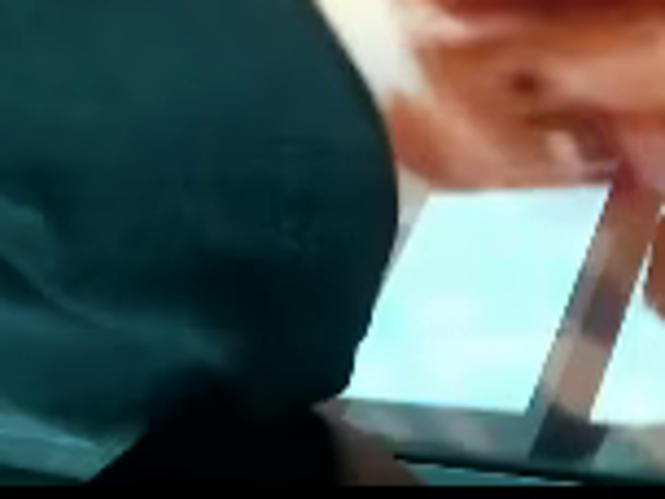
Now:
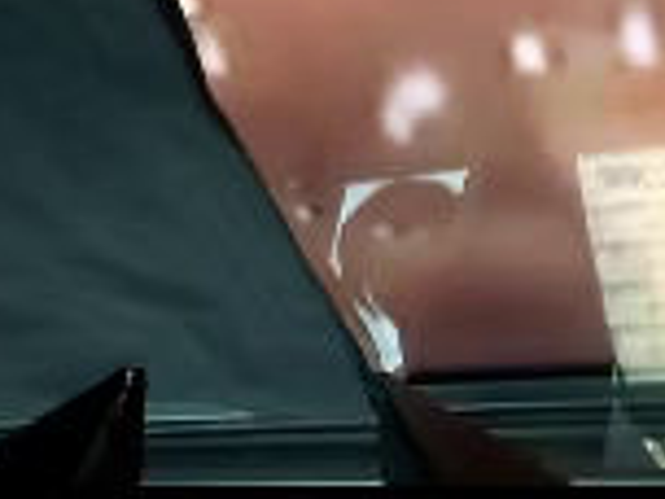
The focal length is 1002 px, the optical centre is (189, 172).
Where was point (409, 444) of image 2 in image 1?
on the gripper
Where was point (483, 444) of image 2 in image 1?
on the gripper
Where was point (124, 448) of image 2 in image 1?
on the gripper
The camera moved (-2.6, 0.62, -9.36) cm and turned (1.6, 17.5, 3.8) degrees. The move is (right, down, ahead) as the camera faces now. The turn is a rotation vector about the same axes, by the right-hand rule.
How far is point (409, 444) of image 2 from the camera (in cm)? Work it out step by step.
Same point in image 1: it moves with the camera, so can't triangulate
Estimated depth ≈ 16.7 cm
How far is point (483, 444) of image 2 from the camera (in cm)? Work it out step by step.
Same point in image 1: it moves with the camera, so can't triangulate
Estimated depth ≈ 15.3 cm
